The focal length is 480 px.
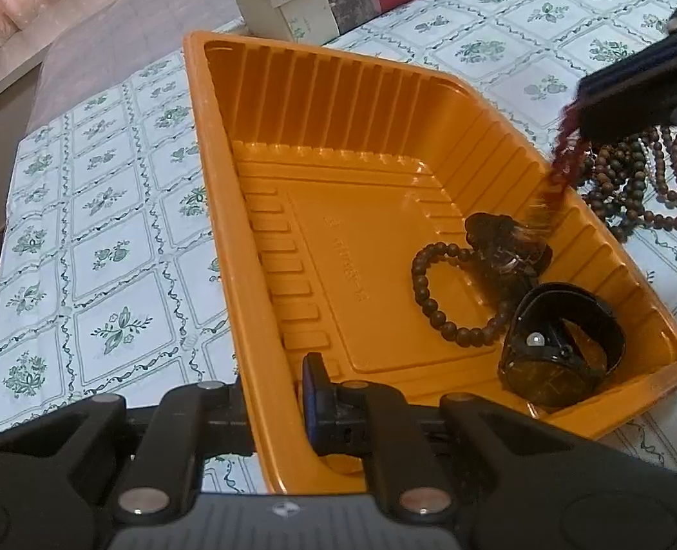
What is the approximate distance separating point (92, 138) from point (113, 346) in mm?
334

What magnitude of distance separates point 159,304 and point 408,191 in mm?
195

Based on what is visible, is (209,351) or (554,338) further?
(209,351)

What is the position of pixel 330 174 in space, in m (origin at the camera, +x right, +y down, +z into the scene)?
(-0.004, -0.062, 0.294)

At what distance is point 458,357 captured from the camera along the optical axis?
22.4cm

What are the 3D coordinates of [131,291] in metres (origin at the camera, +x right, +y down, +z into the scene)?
(-0.161, 0.014, 0.352)

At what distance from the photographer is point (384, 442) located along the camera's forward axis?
0.080 metres

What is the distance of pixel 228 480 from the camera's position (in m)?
0.243

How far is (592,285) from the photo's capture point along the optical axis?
0.226 m

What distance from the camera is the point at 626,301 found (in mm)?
208

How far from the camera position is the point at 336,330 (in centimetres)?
21.4

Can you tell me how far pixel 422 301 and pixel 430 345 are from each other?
0.079 feet

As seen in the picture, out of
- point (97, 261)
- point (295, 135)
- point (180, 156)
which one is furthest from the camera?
point (180, 156)

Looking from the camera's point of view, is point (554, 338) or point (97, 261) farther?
point (97, 261)

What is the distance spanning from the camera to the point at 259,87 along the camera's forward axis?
0.271m

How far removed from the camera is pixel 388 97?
0.310 meters

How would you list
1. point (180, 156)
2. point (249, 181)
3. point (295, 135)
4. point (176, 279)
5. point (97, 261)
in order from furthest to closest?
point (180, 156) > point (97, 261) > point (176, 279) > point (295, 135) > point (249, 181)

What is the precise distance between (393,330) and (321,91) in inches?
6.29

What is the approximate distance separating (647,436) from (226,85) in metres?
0.305

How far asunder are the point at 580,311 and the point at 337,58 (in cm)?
20.6

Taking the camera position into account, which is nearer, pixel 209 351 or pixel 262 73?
pixel 262 73

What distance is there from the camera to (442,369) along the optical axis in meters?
0.217

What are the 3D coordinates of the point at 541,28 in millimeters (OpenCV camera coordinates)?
(213, -244, 409)
